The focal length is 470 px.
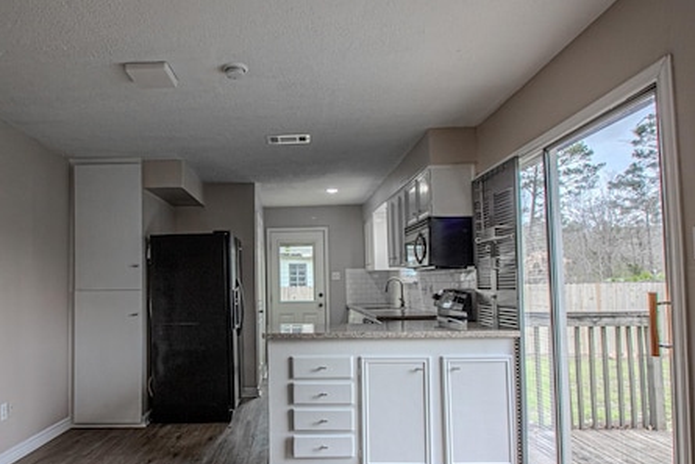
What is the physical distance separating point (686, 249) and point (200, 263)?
3435 mm

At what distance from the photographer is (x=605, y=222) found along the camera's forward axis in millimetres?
2406

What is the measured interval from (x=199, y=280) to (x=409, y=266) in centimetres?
188

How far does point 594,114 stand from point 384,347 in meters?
1.62

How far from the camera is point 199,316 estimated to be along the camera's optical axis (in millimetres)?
4059

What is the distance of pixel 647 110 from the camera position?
6.92ft

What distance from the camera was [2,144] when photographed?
3.06 metres

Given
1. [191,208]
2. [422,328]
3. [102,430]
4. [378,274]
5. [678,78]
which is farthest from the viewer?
[378,274]

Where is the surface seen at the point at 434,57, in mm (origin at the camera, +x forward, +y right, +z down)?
(2564, 435, -889)

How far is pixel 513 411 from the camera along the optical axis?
2.89m

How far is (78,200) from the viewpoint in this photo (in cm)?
398

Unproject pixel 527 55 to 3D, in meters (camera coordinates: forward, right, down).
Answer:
(2.60, 0.90, -0.89)

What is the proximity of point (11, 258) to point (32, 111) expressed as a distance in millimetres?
1025

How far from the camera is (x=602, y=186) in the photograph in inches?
95.3

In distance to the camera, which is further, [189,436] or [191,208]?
[191,208]

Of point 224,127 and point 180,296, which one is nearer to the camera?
point 224,127

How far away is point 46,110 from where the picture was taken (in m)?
2.94

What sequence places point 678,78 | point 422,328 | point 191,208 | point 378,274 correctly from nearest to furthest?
point 678,78
point 422,328
point 191,208
point 378,274

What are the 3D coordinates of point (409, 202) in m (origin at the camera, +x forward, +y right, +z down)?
(4.16, 0.52, -0.24)

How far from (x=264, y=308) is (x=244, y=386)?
4.15 feet

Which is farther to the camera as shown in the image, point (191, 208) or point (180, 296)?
point (191, 208)

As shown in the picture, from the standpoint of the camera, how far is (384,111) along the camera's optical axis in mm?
3293

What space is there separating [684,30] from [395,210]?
3072 millimetres
